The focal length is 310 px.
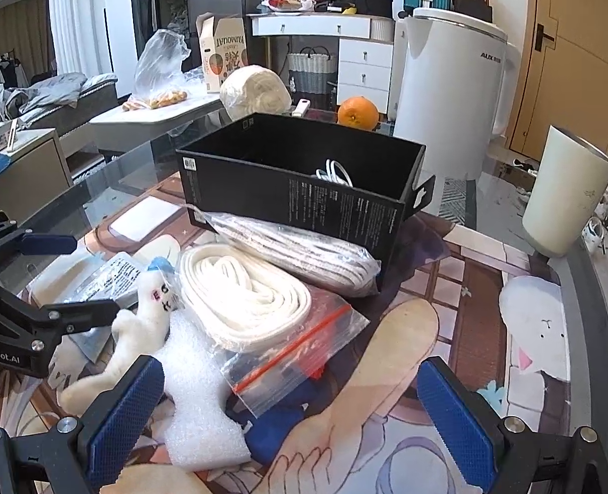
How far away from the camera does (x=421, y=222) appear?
11.20 inches

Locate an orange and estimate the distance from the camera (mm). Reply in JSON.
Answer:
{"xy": [358, 112], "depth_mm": 433}

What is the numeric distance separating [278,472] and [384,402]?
0.069 m

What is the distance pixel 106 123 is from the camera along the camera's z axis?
99.2 centimetres

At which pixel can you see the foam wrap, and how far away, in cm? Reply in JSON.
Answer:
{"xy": [201, 403], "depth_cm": 12.6}

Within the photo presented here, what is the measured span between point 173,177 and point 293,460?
12.89 inches

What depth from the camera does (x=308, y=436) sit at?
0.445 feet

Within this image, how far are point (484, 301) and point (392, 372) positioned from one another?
104 mm

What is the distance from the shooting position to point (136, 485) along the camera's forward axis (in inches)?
4.06

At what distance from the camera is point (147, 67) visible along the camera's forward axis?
0.948 meters

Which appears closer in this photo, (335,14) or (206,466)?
(206,466)

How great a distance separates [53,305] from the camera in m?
0.129

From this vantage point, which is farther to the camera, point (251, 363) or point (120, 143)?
point (120, 143)

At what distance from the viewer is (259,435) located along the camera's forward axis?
5.30 inches

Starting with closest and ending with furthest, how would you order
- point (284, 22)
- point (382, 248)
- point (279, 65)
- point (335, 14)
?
1. point (382, 248)
2. point (335, 14)
3. point (284, 22)
4. point (279, 65)

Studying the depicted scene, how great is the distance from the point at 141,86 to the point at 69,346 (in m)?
1.214

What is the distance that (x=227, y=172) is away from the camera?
21.1 cm

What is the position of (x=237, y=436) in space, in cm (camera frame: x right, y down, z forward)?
(-2.9, 8.2, 11.4)

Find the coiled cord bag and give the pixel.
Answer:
(255,298)

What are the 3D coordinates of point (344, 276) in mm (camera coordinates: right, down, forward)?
(21, 15, 162)

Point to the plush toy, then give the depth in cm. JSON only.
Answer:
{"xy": [135, 323], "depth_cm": 14.7}
